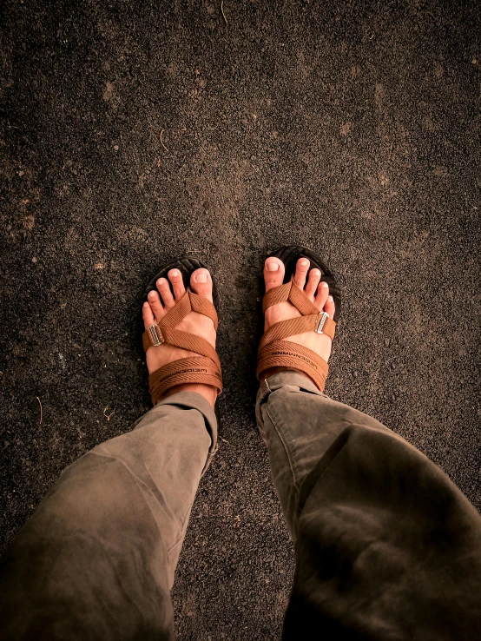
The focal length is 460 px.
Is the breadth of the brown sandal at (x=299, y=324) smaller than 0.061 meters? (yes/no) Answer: no
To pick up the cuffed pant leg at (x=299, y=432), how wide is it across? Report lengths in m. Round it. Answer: 0.17 meters, roughly.
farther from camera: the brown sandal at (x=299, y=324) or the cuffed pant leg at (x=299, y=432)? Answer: My answer is the brown sandal.
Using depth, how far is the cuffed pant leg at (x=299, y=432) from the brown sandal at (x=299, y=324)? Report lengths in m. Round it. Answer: Around 0.18 meters, point to point.
